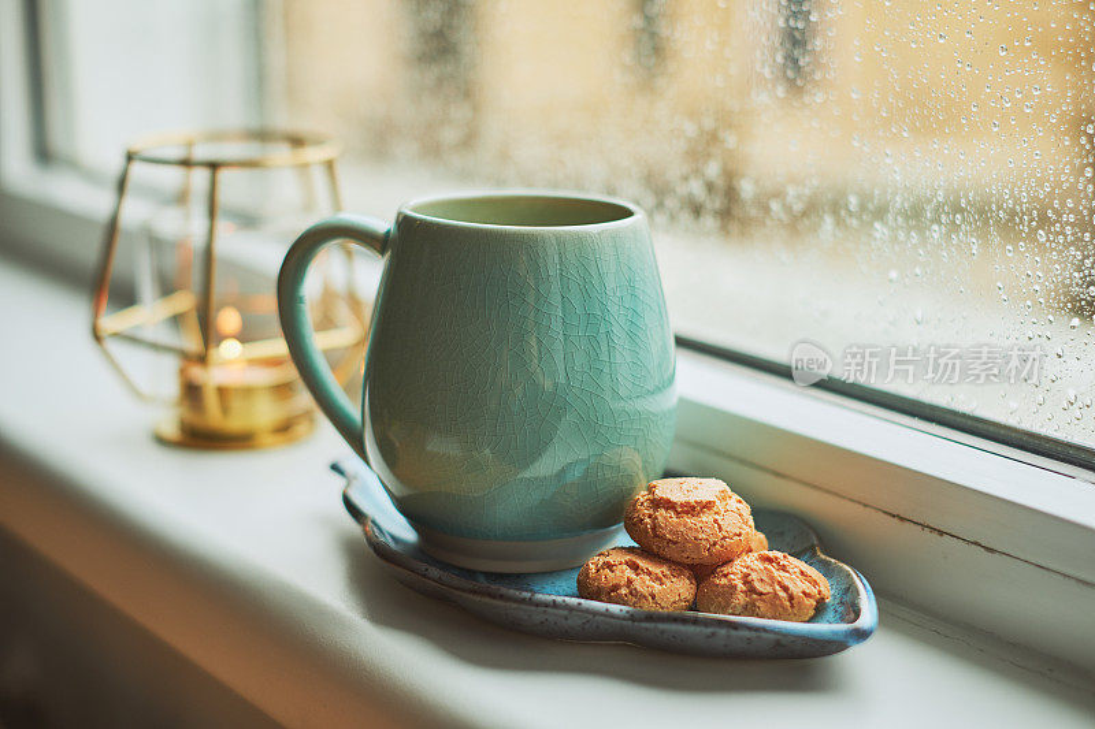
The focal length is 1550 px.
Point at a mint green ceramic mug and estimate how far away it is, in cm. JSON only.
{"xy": [503, 369], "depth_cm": 45.7}
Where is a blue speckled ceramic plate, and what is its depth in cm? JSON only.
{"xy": [604, 618], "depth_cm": 45.7}
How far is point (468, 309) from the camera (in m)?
0.46
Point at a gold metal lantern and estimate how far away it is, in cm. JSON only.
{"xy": [223, 285], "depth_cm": 73.9}
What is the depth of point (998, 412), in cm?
50.5
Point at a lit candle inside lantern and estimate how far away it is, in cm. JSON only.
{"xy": [240, 387], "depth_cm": 61.1}
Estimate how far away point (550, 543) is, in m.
0.48
